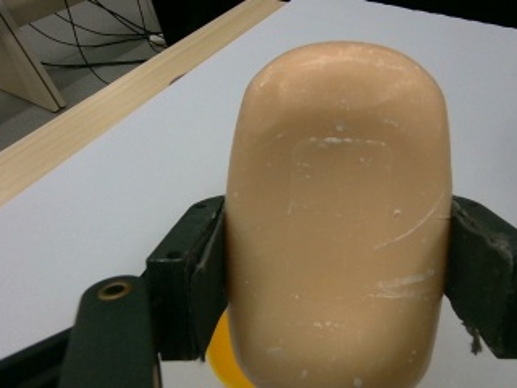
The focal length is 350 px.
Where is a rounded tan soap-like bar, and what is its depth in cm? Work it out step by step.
Position in the image: (338, 194)
Endpoints: (226, 215), (449, 215)
Apparent size = 449 - 226 = 223 px
Real size: about 5.5 cm
Distance from the camera = focal length * real size / apparent size = 350 * 5.5 / 223 = 8.6 cm
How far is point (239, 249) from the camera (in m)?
0.085
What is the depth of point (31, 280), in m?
0.214
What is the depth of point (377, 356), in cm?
7.8
